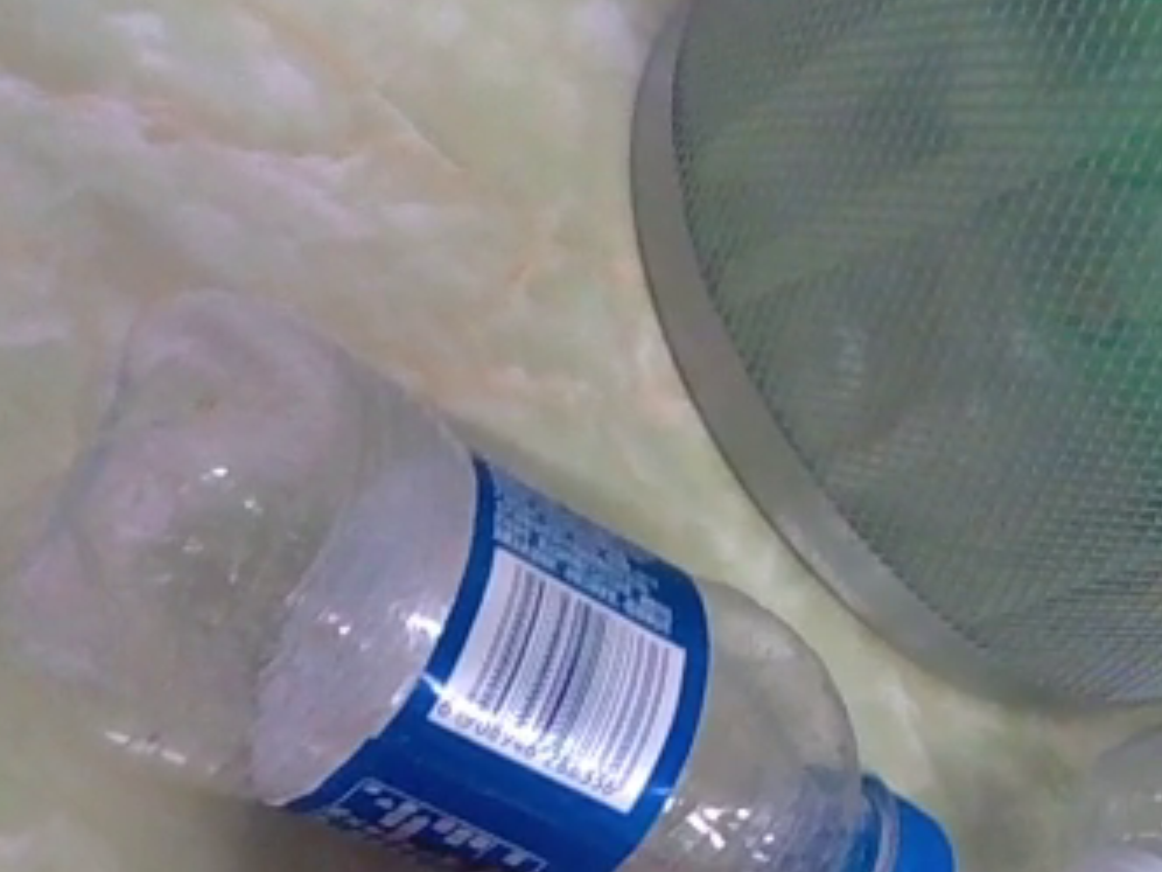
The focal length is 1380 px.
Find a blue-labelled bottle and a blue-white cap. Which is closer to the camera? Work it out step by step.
Blue-labelled bottle: at (302, 600), depth ~ 16.6 cm
Blue-white cap: at (901, 852), depth ~ 22.5 cm
Depths: 16.6 < 22.5
Closer: blue-labelled bottle
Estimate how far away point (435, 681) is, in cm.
17.1
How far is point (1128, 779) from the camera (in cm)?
28.0
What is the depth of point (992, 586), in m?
0.273
